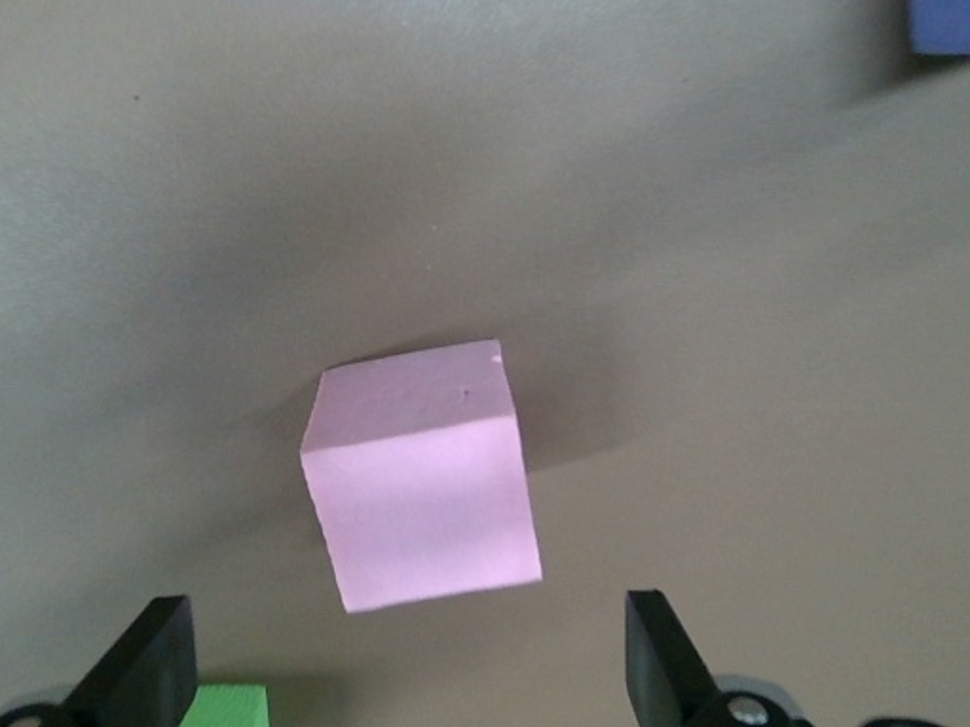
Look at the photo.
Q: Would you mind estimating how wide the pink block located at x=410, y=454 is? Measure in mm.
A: The pink block located at x=410, y=454 is approximately 58 millimetres in width.
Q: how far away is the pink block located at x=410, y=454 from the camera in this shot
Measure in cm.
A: Looking through the camera, the pink block located at x=410, y=454 is about 19.8 centimetres away.
